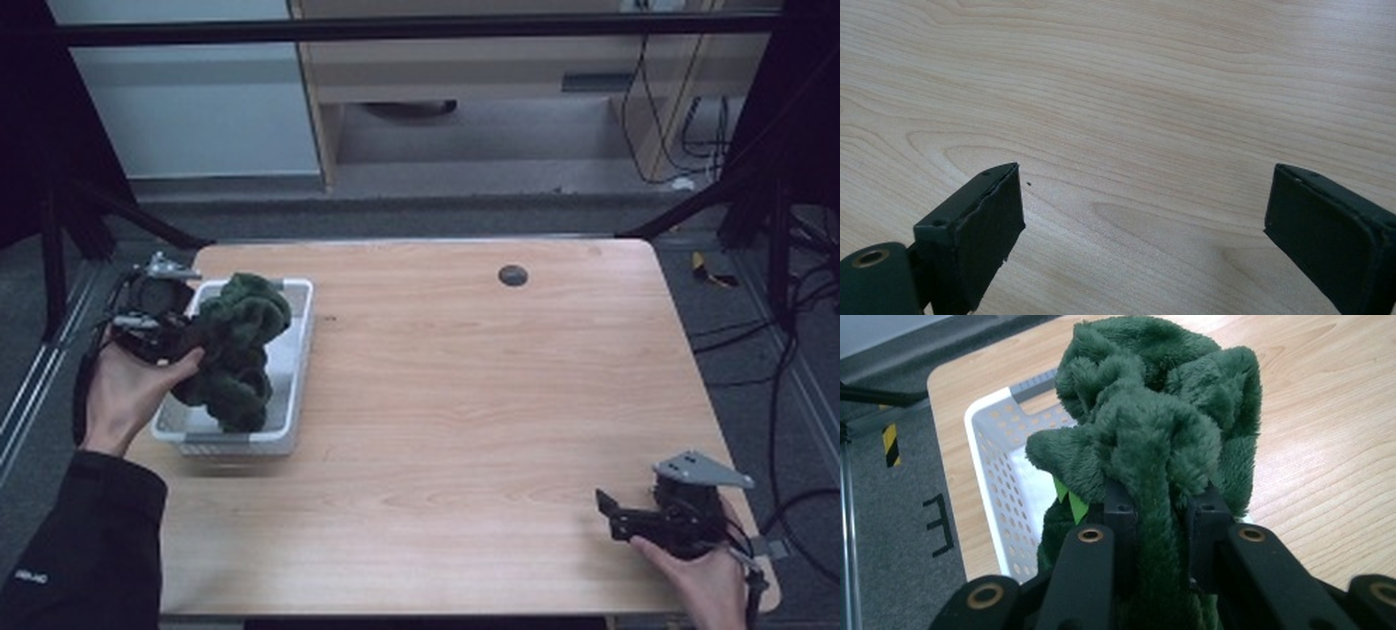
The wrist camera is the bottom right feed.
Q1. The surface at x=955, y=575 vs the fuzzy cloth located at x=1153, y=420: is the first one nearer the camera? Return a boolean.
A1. false

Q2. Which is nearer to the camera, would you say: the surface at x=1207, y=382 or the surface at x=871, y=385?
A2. the surface at x=1207, y=382

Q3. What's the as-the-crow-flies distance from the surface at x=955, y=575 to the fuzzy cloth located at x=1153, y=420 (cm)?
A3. 99.9 centimeters

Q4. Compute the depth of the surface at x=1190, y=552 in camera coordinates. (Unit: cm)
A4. 8.2 centimeters

